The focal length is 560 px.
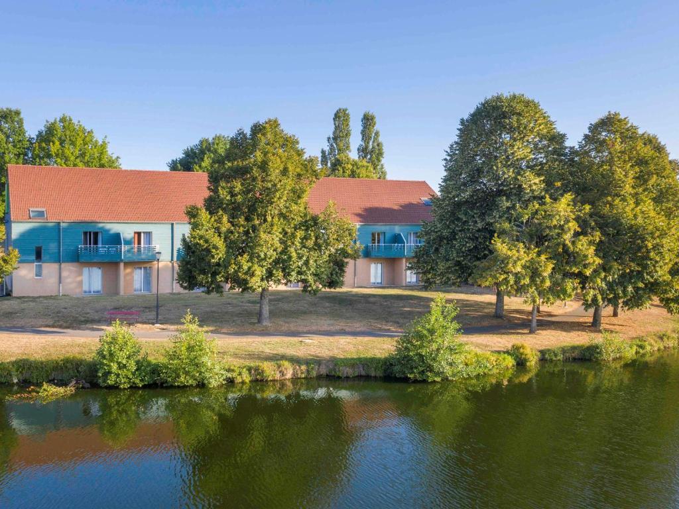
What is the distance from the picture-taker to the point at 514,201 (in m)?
30.9

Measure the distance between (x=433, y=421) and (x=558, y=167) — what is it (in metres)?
17.9

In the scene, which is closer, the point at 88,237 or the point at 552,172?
the point at 552,172

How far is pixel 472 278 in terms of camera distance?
2964 centimetres

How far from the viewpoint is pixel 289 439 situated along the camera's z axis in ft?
59.7

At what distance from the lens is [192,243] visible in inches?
1108

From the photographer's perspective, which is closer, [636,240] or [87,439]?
[87,439]

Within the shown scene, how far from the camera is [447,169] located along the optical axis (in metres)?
33.2

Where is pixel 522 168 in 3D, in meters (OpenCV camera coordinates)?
(10.15, -4.79, 31.12)

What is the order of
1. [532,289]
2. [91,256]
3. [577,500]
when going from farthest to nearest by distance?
[91,256], [532,289], [577,500]

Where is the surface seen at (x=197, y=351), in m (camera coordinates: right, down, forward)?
(-5.55, 3.81, 22.05)

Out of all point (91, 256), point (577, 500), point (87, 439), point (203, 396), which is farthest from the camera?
point (91, 256)

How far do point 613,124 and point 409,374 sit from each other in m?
18.3

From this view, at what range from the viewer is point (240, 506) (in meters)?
14.1

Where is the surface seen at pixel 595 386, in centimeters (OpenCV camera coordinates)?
(1121, 578, 2459)

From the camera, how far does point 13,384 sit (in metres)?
22.2

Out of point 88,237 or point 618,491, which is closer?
point 618,491

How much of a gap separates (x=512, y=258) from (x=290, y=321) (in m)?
12.8

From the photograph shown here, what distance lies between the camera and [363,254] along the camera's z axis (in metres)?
46.3

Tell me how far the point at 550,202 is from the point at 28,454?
81.3 feet

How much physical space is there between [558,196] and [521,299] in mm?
14705

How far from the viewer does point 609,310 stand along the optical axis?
39.8 m

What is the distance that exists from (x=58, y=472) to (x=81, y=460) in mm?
801
